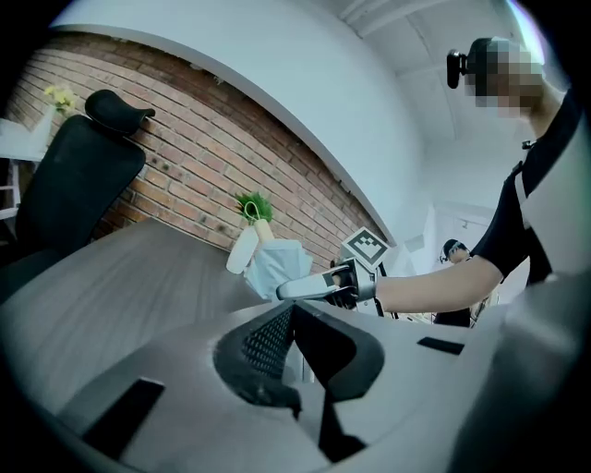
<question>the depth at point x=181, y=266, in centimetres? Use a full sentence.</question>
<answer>Point x=181, y=266 has a depth from the camera of 32.6 centimetres.</answer>
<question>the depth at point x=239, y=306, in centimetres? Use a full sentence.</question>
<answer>Point x=239, y=306 has a depth from the camera of 32.5 centimetres.</answer>
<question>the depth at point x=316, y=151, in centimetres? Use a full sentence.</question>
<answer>Point x=316, y=151 has a depth from the camera of 69.8 centimetres.</answer>
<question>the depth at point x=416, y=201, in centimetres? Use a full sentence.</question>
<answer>Point x=416, y=201 has a depth from the camera of 131.6 centimetres.</answer>
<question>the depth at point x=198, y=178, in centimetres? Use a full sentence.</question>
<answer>Point x=198, y=178 has a depth from the camera of 51.7 centimetres.</answer>
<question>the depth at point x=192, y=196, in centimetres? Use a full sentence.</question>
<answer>Point x=192, y=196 has a depth from the camera of 52.3 centimetres.</answer>
